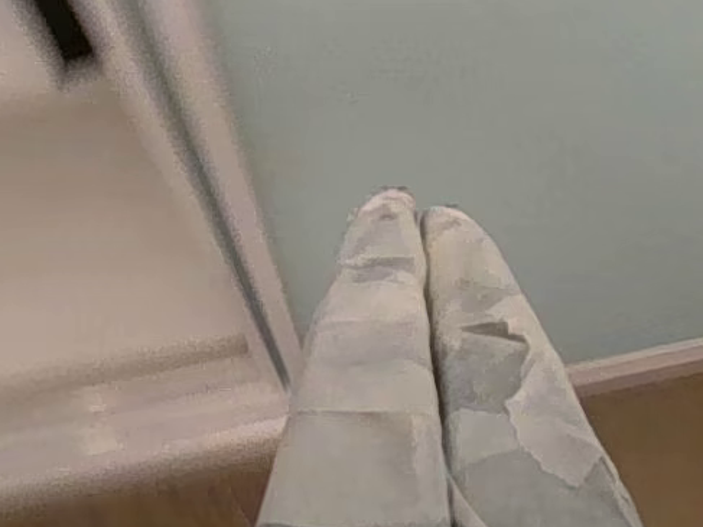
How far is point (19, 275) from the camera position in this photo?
997 mm

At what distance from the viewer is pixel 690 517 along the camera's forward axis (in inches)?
37.22

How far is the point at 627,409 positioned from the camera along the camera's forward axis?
0.98m

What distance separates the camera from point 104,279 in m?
0.99

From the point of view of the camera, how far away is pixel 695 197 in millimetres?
544

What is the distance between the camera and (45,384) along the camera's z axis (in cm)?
94.4

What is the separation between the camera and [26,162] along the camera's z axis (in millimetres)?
1057

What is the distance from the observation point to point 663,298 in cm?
70.2
